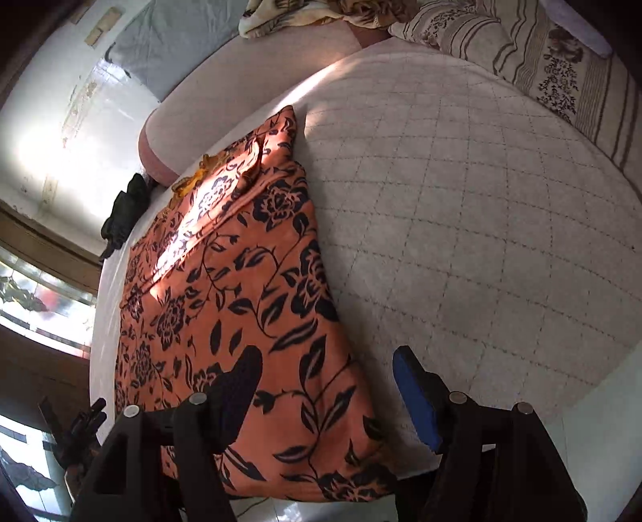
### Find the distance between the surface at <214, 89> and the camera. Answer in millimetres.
Roughly 444 millimetres from the viewpoint.

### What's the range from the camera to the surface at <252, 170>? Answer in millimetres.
I'd estimate 293 millimetres.

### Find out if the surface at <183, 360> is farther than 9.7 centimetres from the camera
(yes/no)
yes

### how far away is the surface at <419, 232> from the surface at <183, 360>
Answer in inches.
Estimated: 10.1 inches.

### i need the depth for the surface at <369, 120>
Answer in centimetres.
Roughly 23.0 centimetres.

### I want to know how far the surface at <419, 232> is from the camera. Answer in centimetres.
That's 15.2 centimetres.

